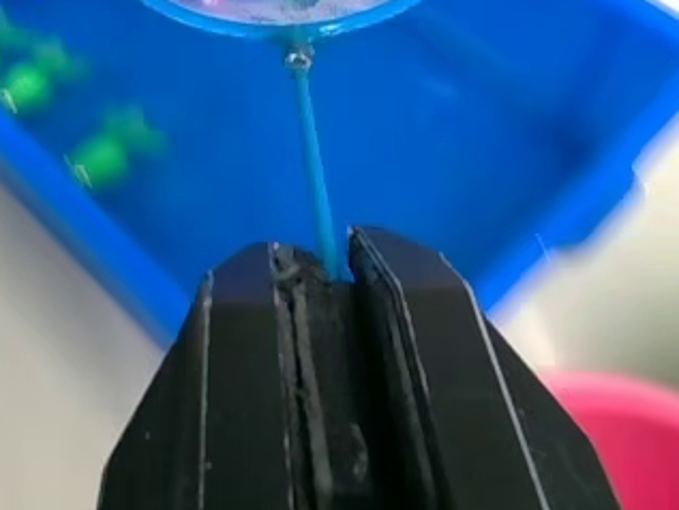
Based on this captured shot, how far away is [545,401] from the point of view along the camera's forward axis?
6.7cm

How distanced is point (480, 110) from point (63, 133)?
162 mm

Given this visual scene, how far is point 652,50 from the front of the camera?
11.59 inches

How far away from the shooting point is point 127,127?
1.025 ft

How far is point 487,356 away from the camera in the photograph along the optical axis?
6.8 centimetres

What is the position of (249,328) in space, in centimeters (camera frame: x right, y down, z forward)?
(-0.7, 0.6, 6.9)

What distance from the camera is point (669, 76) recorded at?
0.292 m

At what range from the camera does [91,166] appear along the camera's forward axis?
0.300 meters

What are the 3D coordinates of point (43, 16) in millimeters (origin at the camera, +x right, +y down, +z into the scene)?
(-127, -102, 345)

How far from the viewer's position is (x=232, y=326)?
6.9 cm

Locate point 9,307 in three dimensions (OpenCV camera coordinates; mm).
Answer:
(-120, 19, 299)

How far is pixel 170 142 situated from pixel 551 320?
0.153 metres

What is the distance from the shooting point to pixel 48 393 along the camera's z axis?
287 millimetres

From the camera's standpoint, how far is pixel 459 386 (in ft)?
0.214
